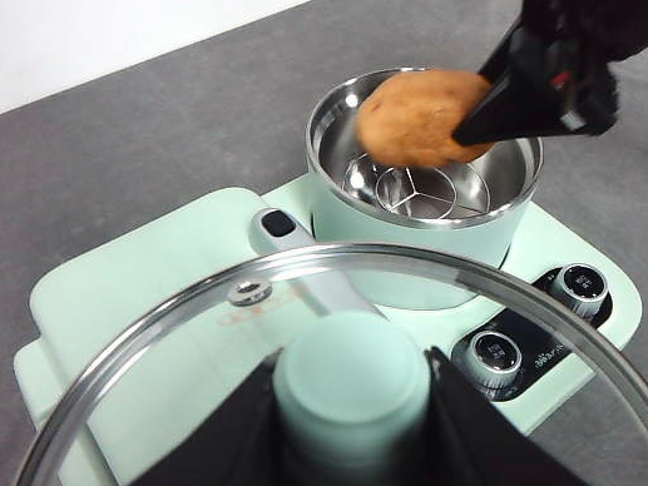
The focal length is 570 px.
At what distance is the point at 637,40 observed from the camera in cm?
29.9

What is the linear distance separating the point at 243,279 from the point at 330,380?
0.083 meters

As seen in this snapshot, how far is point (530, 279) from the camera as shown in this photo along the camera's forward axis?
0.404 meters

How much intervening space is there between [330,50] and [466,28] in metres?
0.184

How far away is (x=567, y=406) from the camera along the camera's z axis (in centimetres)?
40.1

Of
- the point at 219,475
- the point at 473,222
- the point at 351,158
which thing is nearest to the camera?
the point at 219,475

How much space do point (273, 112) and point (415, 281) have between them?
1.020 ft

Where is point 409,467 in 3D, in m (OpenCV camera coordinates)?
(0.016, 0.041, 0.104)

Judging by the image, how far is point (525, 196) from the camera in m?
0.341

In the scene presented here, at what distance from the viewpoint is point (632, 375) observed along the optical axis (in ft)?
0.487

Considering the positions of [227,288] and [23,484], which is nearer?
[23,484]

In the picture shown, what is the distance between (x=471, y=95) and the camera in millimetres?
350

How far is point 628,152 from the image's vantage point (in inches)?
22.49

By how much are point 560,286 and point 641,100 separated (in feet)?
1.204

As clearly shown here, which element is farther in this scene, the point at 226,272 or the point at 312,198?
the point at 312,198

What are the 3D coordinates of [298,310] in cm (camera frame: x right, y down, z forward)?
(-1.5, 4.1, 34.9)

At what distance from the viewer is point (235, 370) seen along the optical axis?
0.328 metres

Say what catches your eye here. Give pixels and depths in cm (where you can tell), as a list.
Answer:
- glass lid [192, 346]
- potato [412, 117]: 35.9 cm
- steamer [330, 183]: 35.0 cm
